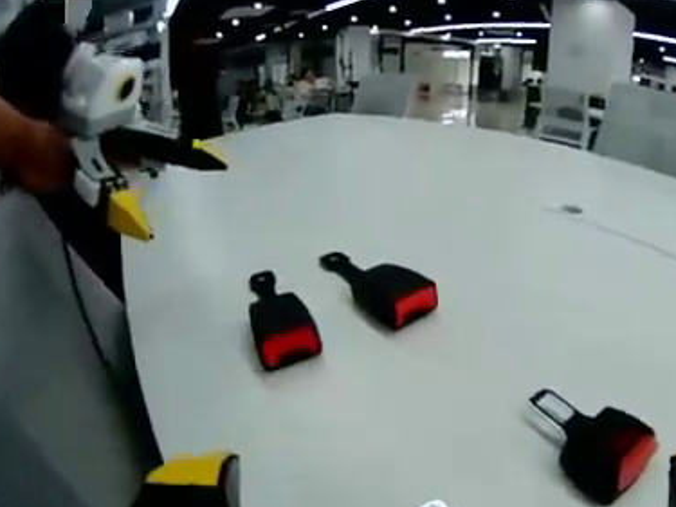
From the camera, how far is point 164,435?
0.761 feet

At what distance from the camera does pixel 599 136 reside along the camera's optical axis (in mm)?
957

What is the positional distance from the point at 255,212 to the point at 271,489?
487mm

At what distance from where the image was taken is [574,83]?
4148 millimetres

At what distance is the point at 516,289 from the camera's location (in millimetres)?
338

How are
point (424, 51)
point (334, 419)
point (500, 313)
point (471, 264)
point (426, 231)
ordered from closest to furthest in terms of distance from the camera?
point (334, 419) < point (500, 313) < point (471, 264) < point (426, 231) < point (424, 51)

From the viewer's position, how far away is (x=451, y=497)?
16.8 cm

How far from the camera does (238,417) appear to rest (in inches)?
9.56

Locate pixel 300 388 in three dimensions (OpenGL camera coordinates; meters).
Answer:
(-0.030, -0.095, -0.261)

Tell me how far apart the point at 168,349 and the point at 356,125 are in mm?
1310

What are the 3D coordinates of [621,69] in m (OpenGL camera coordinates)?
(3.532, 2.658, -3.626)

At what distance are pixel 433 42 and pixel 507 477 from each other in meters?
7.14

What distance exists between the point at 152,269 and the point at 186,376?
0.25 metres

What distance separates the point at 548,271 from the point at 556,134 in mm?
3006

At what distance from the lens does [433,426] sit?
21.4cm

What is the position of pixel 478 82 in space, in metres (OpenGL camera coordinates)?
(2.256, 3.059, -5.846)

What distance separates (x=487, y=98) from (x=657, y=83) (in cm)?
295.8

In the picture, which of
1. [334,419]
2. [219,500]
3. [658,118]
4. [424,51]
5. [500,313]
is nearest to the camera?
[219,500]

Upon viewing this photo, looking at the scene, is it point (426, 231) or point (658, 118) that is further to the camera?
point (658, 118)

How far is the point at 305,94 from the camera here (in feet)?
18.31

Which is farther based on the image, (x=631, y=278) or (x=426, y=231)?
(x=426, y=231)

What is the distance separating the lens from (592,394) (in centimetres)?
20.7
